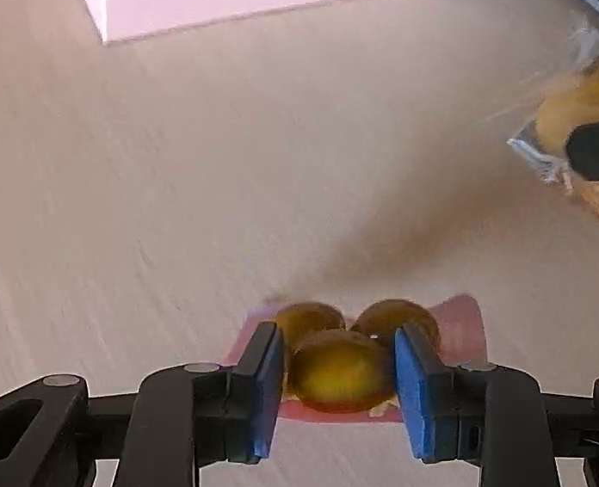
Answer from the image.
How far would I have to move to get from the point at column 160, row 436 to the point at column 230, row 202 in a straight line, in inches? 6.6 inches.
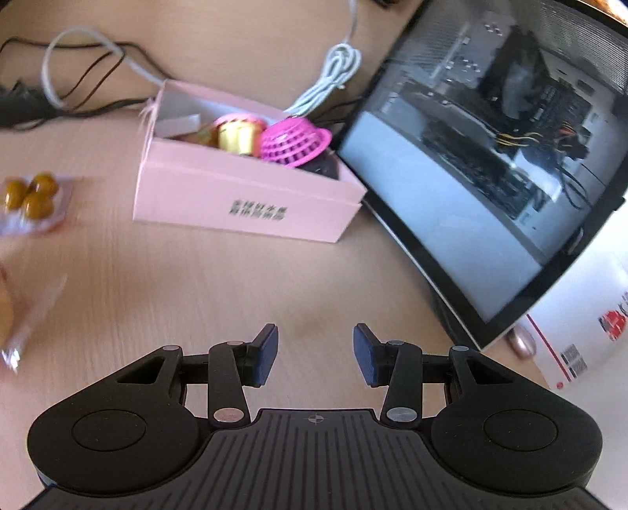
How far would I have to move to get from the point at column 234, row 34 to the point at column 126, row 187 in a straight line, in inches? 10.6 inches.
